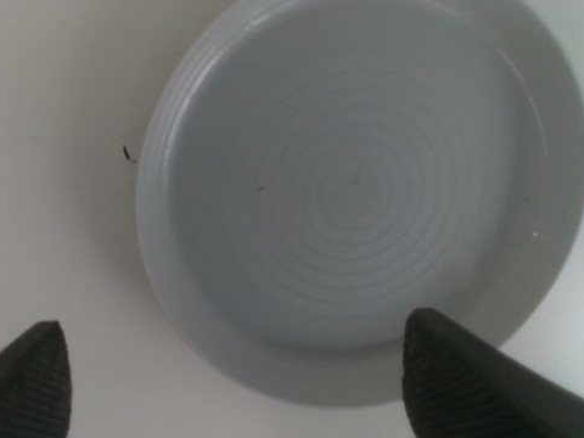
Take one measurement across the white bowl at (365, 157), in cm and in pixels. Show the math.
Actual size ≈ 19.0 cm
Opposite edges: (138, 202), (583, 202)
Size in pixels = 583 - 138 = 445 px
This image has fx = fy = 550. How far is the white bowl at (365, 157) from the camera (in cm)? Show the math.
Distance = focal length * actual size / size in pixels = 550 * 19.0 / 445 = 23.5 cm
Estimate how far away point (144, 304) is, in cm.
23.6
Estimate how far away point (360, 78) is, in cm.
22.1
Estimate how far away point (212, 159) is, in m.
0.22
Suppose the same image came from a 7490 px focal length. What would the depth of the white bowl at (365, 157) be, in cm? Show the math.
Distance = focal length * actual size / size in pixels = 7490 * 19.0 / 445 = 319.8 cm
